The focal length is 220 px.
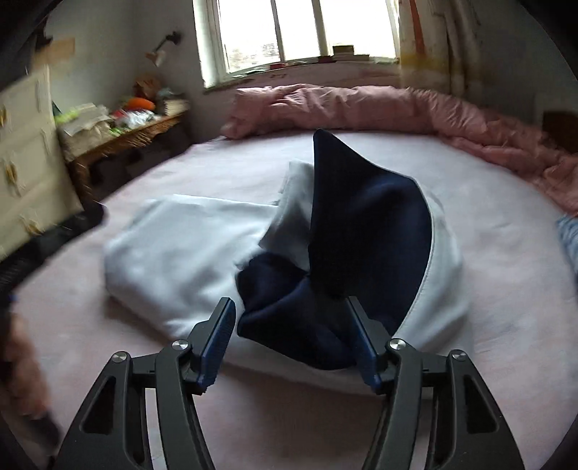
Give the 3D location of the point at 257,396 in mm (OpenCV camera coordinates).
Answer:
(-22, 109, 130)

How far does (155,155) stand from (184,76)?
24.76 inches

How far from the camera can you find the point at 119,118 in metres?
0.884

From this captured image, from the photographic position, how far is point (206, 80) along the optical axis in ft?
3.789

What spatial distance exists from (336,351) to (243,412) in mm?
89

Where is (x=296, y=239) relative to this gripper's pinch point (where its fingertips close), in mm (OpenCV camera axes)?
(5, -39, 14)

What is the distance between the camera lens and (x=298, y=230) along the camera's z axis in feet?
0.475

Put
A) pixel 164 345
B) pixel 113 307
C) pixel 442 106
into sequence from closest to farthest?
pixel 164 345 < pixel 113 307 < pixel 442 106

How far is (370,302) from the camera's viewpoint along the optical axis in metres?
0.115

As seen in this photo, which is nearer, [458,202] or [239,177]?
[458,202]

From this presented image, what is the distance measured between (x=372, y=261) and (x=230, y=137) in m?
0.981

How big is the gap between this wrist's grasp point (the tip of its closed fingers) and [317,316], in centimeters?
2.8

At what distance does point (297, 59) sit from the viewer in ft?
3.293

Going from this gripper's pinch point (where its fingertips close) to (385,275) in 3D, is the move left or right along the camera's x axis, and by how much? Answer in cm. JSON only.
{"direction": "right", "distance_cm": 5.6}

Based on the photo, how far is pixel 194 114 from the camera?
1.291m

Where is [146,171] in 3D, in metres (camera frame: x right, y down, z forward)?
(-1.017, -0.519, 1.295)

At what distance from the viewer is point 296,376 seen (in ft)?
0.434

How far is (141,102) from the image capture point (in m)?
1.011

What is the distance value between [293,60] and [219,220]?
1.325 meters

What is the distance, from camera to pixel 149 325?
18.3 centimetres

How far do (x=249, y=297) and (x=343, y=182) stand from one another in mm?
96

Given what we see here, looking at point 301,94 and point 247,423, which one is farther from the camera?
point 301,94

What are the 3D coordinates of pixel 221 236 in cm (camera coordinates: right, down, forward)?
(-7.4, -0.8, 23.9)

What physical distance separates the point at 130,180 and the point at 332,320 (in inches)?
68.96

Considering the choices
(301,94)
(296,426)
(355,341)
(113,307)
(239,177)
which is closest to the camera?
(355,341)

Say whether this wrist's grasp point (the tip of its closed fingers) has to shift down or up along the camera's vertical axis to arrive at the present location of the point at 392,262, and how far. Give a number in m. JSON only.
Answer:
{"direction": "up", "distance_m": 0.025}
